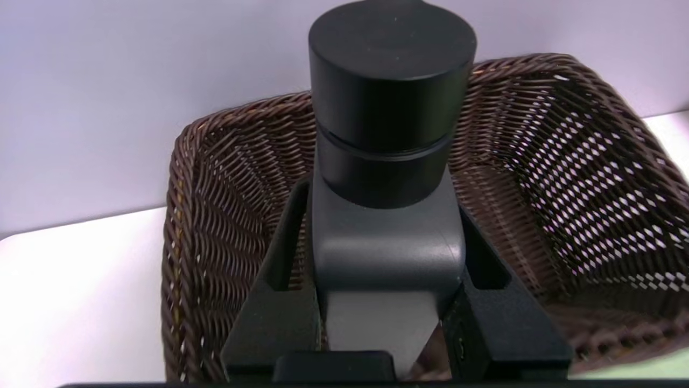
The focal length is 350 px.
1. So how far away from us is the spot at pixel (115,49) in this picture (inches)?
7.8 in
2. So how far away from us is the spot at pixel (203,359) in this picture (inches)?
6.7 in
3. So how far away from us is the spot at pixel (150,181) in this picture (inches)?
11.9 in
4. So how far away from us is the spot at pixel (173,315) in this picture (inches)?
6.9 in
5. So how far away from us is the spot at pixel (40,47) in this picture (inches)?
7.5 in
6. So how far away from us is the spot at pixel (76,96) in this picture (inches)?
8.6 in
